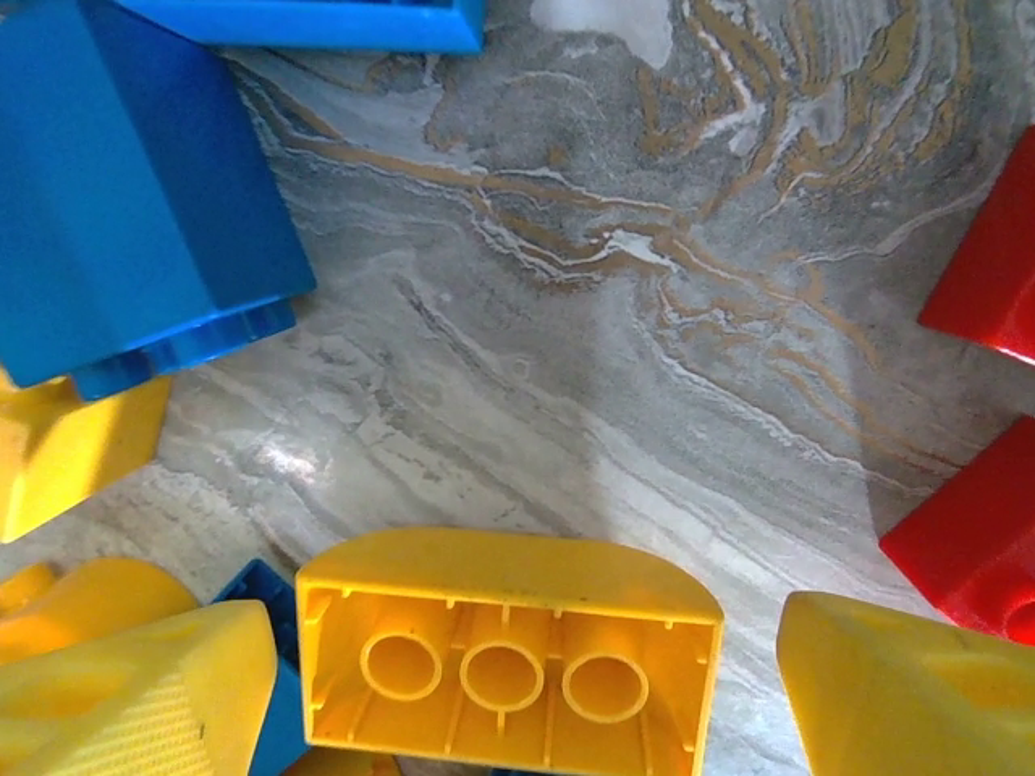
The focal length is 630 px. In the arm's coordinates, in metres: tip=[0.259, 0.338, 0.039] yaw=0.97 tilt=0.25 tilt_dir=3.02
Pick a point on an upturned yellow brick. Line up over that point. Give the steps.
Upturned yellow brick: at (510, 649)
Where the gripper would land: (529, 614)
Offset right in the image ≈ -0.004 m
Offset up in the image ≈ -0.010 m
Image right, in the arm's axes = (cos(yaw), sin(yaw)) = (cos(0.97), sin(0.97)) = (0.565, 0.825)
Image up, in the arm's axes = (-sin(yaw), cos(yaw)) = (-0.825, 0.565)
Move = offset right × image right + offset up × image up = -0.004 × (0.565, 0.825) + (-0.010) × (-0.825, 0.565) = (0.006, -0.009) m
New position = tip + move = (0.259, 0.338) + (0.006, -0.009) = (0.265, 0.329) m
Length of the move = √(0.006² + (-0.009)²) = 0.011 m
Lined up to begin with (within 0.02 m)? 0.011 < 0.02, so yes
